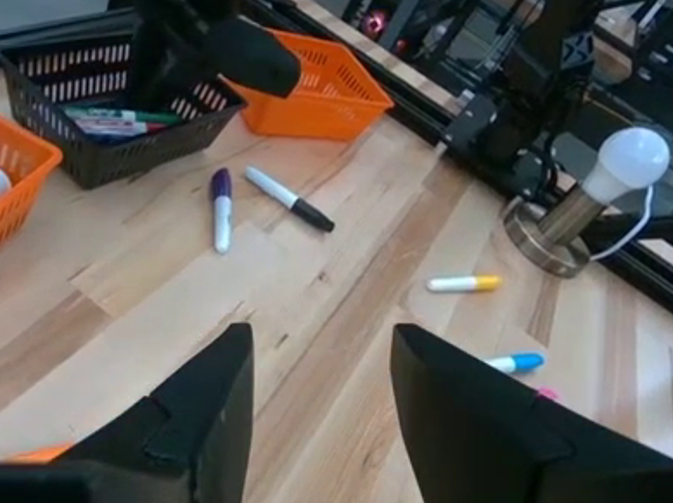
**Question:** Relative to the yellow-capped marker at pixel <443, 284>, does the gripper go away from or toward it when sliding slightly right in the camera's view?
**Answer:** toward

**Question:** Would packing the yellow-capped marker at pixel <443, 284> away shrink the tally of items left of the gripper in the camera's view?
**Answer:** no

